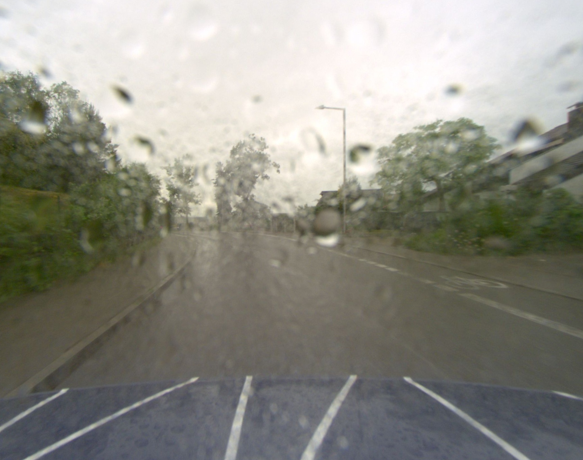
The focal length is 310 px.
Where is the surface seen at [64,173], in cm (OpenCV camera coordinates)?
(-1641, -406, 1991)

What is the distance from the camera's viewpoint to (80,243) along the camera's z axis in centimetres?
836

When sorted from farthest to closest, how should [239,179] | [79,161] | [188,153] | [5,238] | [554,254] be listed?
[188,153] > [239,179] > [79,161] > [554,254] > [5,238]

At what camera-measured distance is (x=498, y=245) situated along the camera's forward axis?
10283mm

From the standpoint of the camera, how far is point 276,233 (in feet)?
102

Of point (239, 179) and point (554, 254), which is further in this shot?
point (239, 179)

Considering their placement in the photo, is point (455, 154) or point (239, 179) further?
point (239, 179)

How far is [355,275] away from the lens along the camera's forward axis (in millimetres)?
8597

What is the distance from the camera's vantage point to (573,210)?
34.5 feet

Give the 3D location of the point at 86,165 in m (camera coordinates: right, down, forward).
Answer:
(-15.88, -4.91, 21.55)

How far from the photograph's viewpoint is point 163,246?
17.4 meters

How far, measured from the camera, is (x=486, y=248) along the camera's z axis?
10509mm

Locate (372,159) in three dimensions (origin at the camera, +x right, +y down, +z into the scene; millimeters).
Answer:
(5411, -4912, 22373)

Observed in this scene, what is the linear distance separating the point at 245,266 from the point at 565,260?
915 cm

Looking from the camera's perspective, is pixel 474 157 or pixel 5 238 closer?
pixel 5 238

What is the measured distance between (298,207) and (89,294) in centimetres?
2484

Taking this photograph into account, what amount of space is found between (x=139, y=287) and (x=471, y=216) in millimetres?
10655

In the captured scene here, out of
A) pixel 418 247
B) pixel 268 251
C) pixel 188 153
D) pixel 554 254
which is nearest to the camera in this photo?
pixel 554 254

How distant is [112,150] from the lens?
26761 mm

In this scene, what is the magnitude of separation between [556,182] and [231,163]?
3282 cm

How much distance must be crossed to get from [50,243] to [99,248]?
2.79m

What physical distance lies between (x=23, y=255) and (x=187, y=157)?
56548 mm

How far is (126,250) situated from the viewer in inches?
478
